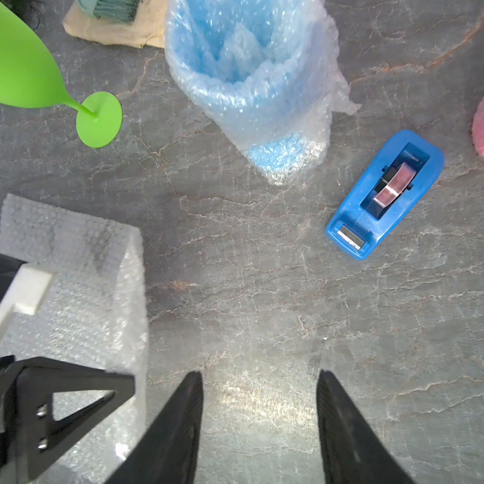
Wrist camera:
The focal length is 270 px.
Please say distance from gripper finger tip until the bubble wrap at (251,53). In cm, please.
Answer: Distance is 19.1 cm.
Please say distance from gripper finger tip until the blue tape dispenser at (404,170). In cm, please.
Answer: Distance is 22.0 cm.
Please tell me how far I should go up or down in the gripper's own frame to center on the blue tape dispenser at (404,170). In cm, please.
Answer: The gripper should go 2.9 cm up.
